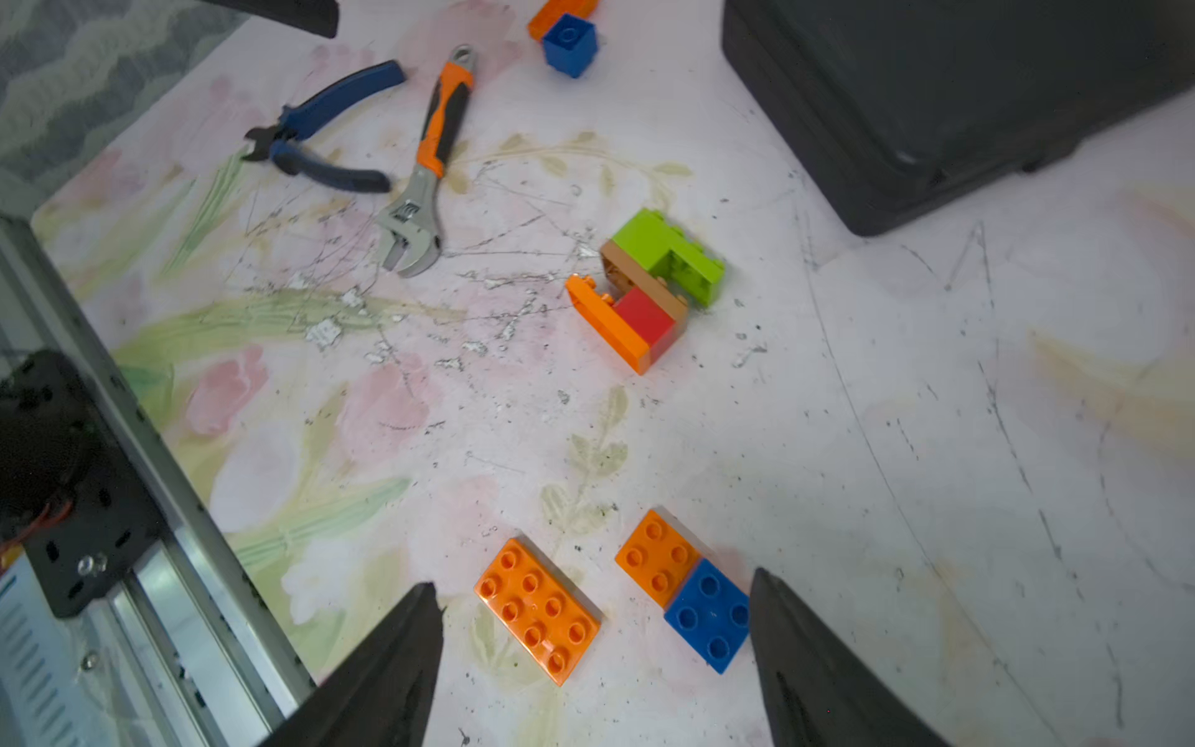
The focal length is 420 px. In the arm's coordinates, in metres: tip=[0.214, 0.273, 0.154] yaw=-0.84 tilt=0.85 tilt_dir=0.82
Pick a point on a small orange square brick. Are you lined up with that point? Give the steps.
Small orange square brick: at (652, 560)
Spot straight below the gripper: (618, 572)
Gap right in the picture ≈ 0.018 m
Gap up in the picture ≈ 0.005 m
Picture right, in the arm's axes = (cos(yaw), sin(yaw)) = (cos(-0.84), sin(-0.84)) = (0.667, -0.745)
Picture up, in the arm's axes = (-sin(yaw), cos(yaw)) = (0.745, 0.667)
Move = gap right × picture right + gap up × picture up = 0.018 × (0.667, -0.745) + 0.005 × (0.745, 0.667) = (0.016, -0.010) m
Target = tip + move = (0.214, 0.273) + (0.016, -0.010) = (0.230, 0.263) m
Length of the move = √(0.016² + (-0.010)²) = 0.019 m
Lined up (within 0.02 m)? 0.019 < 0.02, so yes
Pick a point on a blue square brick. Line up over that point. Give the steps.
Blue square brick: at (707, 615)
Spot straight below the gripper: (618, 572)
Gap right in the picture ≈ 0.040 m
Gap up in the picture ≈ -0.015 m
Picture right, in the arm's axes = (cos(yaw), sin(yaw)) = (cos(-0.84), sin(-0.84)) = (0.667, -0.745)
Picture up, in the arm's axes = (-sin(yaw), cos(yaw)) = (0.745, 0.667)
Move = gap right × picture right + gap up × picture up = 0.040 × (0.667, -0.745) + (-0.015) × (0.745, 0.667) = (0.016, -0.040) m
Target = tip + move = (0.214, 0.273) + (0.016, -0.040) = (0.230, 0.233) m
Length of the move = √(0.016² + (-0.040)²) = 0.043 m
Lined up before the move (within 0.02 m)? 0.043 ≥ 0.02, so no
